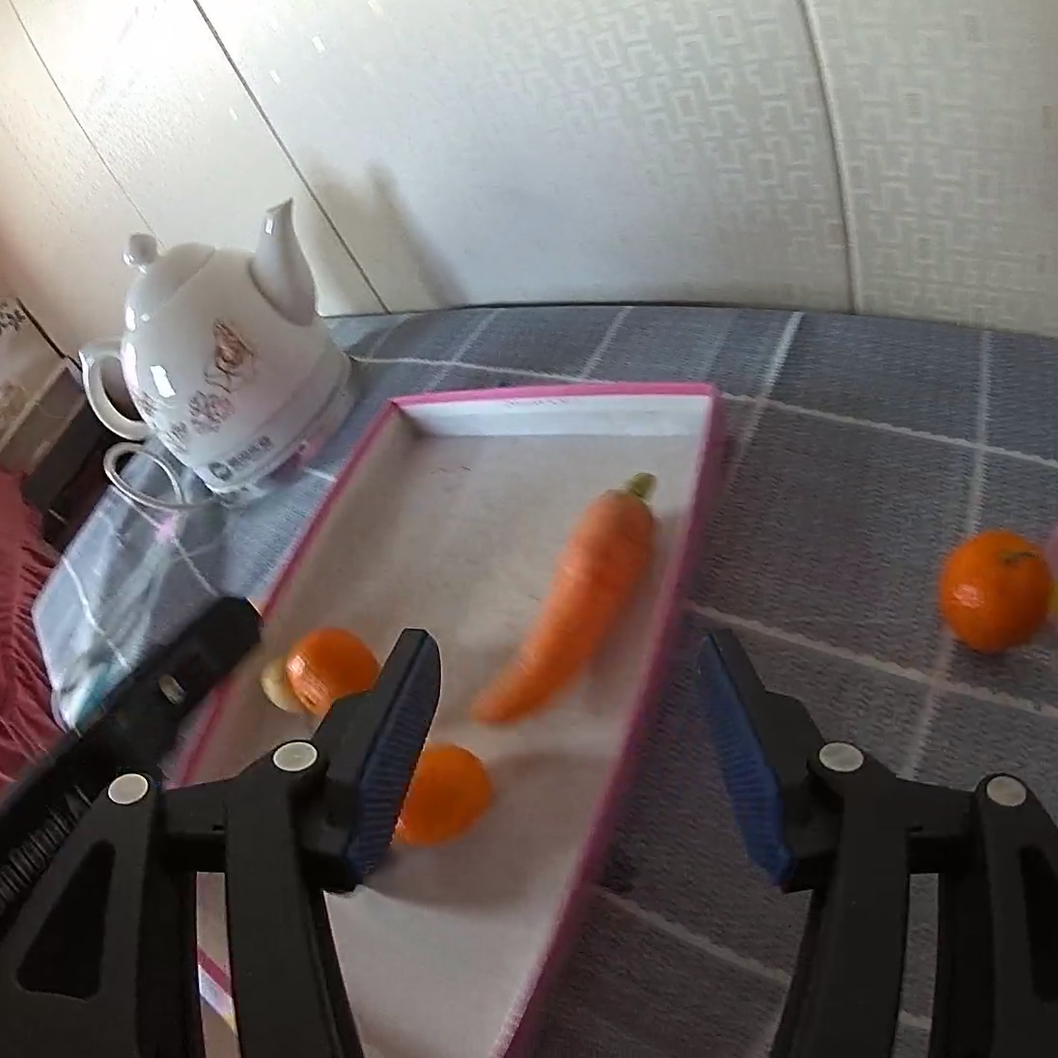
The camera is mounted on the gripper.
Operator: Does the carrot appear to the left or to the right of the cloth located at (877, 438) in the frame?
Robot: left
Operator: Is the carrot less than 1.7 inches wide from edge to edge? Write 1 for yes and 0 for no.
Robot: 1
